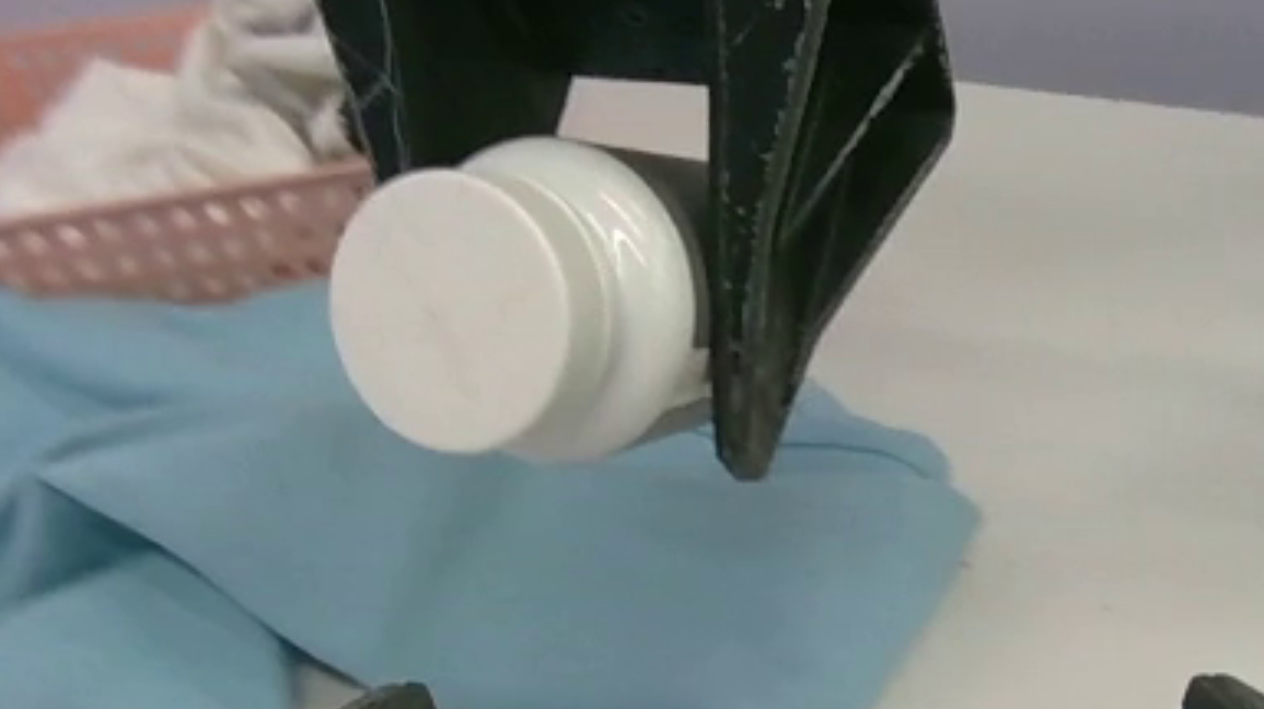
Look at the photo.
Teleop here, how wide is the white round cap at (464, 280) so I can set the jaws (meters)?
About 0.039 m across.
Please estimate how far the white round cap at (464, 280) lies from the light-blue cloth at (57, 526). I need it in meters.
It's about 0.300 m.
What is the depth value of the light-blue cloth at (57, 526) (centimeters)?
39.9 cm.
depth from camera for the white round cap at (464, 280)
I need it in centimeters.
The depth is 17.2 cm.
